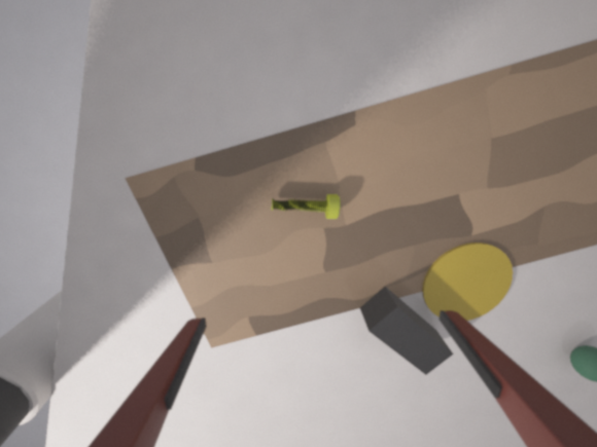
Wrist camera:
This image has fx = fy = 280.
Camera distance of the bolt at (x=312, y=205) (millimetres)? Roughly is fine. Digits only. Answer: 255
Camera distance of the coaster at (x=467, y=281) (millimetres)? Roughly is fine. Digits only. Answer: 306
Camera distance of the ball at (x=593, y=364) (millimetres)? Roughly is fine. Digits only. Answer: 325
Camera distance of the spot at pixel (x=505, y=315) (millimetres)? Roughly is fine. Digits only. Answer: 332
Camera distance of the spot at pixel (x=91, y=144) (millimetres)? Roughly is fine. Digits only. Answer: 243
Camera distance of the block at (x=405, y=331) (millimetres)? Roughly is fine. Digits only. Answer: 285
